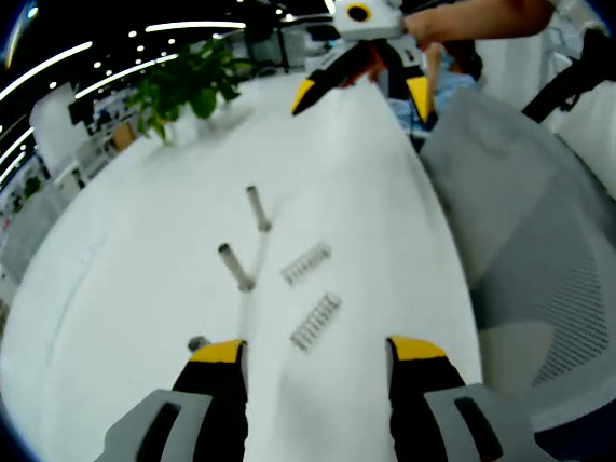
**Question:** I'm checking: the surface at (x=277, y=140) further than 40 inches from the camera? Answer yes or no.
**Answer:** No.

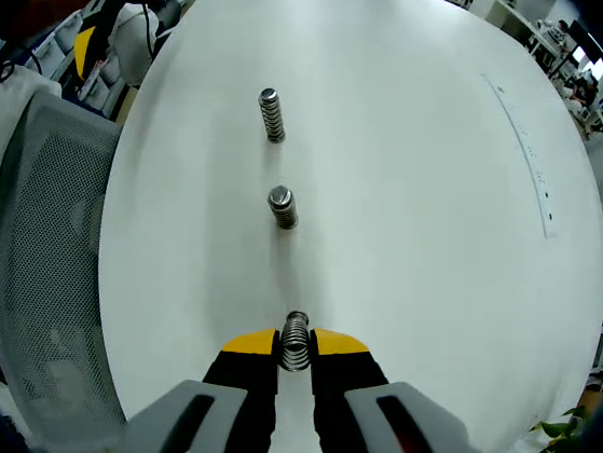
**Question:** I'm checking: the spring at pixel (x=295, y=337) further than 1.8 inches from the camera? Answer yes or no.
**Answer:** Yes.

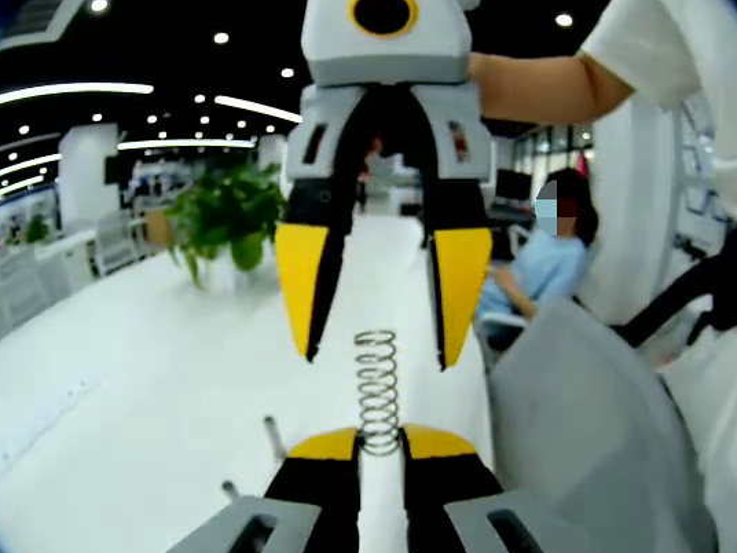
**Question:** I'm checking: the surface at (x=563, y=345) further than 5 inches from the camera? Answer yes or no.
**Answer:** Yes.

